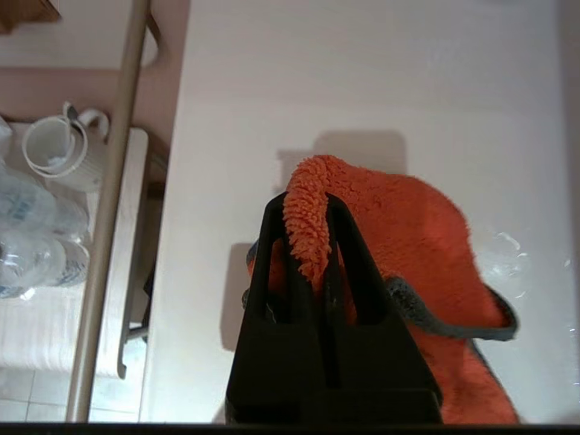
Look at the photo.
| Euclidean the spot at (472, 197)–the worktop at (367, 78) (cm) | 9.1 |
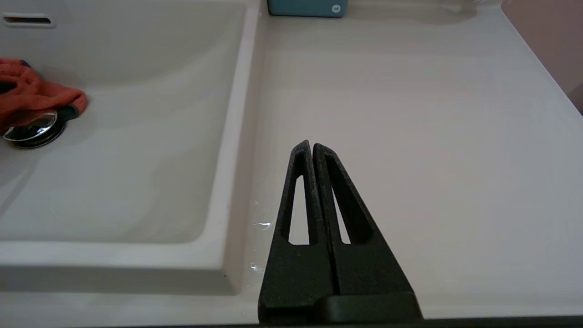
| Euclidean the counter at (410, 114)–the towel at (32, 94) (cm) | 46.9 |
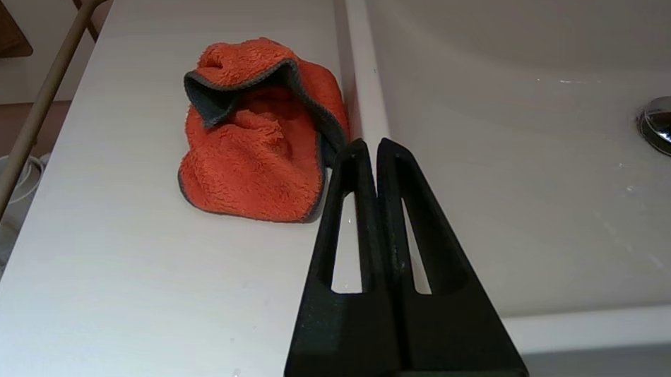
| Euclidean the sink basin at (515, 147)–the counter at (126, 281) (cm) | 31.8 |
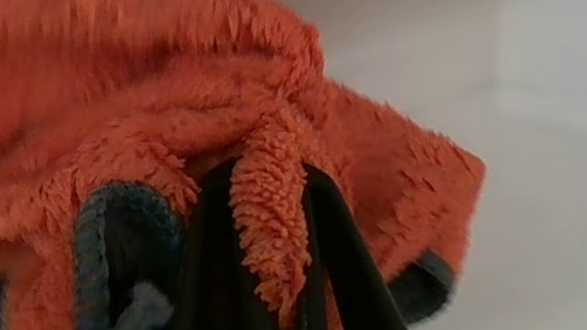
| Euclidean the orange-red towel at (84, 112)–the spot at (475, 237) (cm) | 9.7 |
